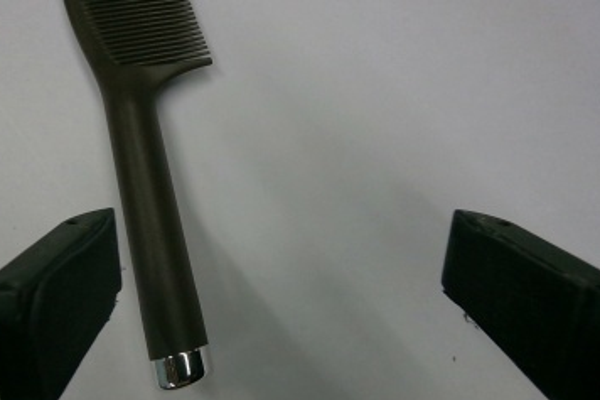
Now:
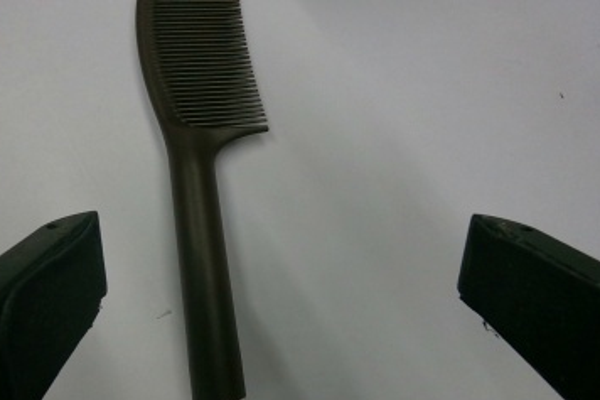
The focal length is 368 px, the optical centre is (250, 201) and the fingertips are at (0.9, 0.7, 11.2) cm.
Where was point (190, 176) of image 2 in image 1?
[127, 119]
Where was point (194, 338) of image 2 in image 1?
[145, 286]
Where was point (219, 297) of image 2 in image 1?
[169, 241]
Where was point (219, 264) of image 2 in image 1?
[166, 206]
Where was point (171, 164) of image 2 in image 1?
[106, 108]
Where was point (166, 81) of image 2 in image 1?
[92, 18]
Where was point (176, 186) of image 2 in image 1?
[112, 130]
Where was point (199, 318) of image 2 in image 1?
[148, 264]
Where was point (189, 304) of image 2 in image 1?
[136, 249]
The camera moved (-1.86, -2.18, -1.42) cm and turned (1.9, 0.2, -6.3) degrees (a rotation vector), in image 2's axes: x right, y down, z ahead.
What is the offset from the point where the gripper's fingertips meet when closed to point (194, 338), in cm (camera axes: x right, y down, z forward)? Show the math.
Match in image 1: (145, 286)
Lens distortion: small
With the camera's turn undone = (145, 286) rotated by (-1.9, -0.2, 6.3) degrees = (133, 287)
Parallax in x = 133 − 194 = -61 px
Pixels from centre = 133 − 250 = -117 px
Depth = (focal length × move right − pixels from centre × move ahead) / parallax = (368 × (-1.86) − (-117) × (-1.42)) / (-61) = (-684.48 − 166.14) / (-61) = -850.62 / (-61) = 13.9 cm
Right of the camera = (x − centre x) × depth / focal length = (194 − 250) × 13.9 / 368 = -2.1 cm
Down from the camera = (y − centre y) × depth / focal length = (338 − 201) × 13.9 / 368 = 5.2 cm
Offset = (right, down, depth) − fingertips = (-2.1, 5.2, 13.9) − (0.9, 0.7, 11.2) = (-3.0, 4.5, 2.7) cm
Between the fingers? no
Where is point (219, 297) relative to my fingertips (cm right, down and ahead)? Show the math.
Match in image 1: (169, 241)
Lens distortion: small
With the camera's turn undone = (169, 241) rotated by (-1.9, -0.2, 6.3) degrees = (163, 244)
Parallax in x = 163 − 219 = -56 px
Pixels from centre = 163 − 250 = -87 px
Depth = (focal length × move right − pixels from centre × move ahead) / parallax = (368 × (-1.86) − (-87) × (-1.42)) / (-56) = (-684.48 − 123.54) / (-56) = -808.02 / (-56) = 14.4 cm
Right of the camera = (x − centre x) × depth / focal length = (219 − 250) × 14.4 / 368 = -1.2 cm
Down from the camera = (y − centre y) × depth / focal length = (297 − 201) × 14.4 / 368 = 3.8 cm
Offset = (right, down, depth) − fingertips = (-1.2, 3.8, 14.4) − (0.9, 0.7, 11.2) = (-2.1, 3.1, 3.2) cm
Between the fingers? no
